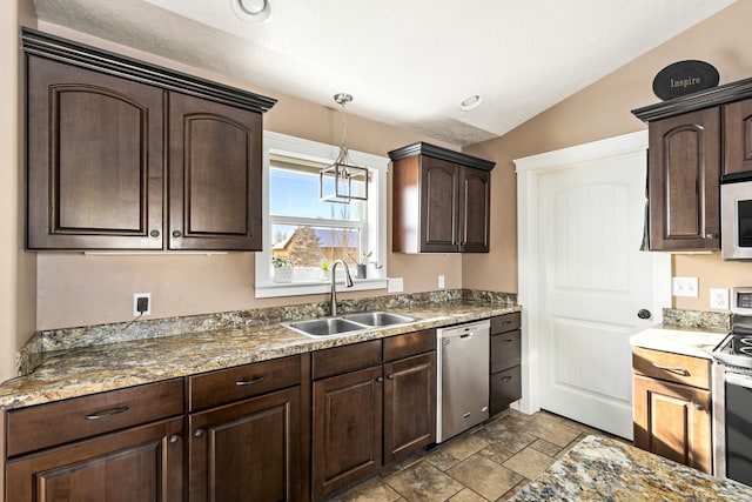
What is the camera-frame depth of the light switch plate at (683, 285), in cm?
243.2
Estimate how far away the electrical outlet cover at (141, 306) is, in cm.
195.0
